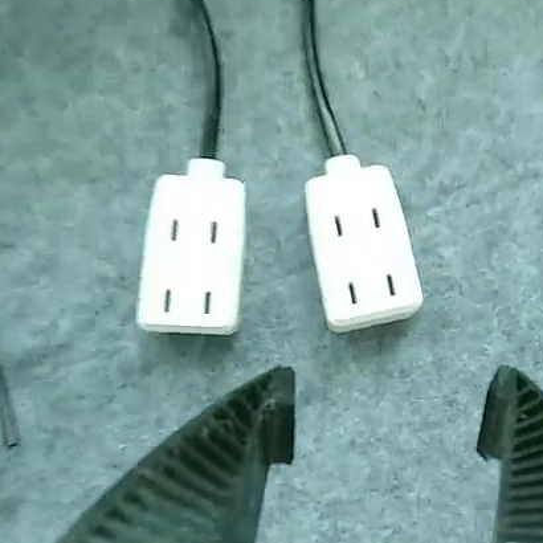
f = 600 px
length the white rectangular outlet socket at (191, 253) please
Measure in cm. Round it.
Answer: approx. 6cm
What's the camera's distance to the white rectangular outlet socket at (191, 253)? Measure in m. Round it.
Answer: approx. 0.19m
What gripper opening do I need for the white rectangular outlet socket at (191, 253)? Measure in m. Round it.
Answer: approx. 0.03m
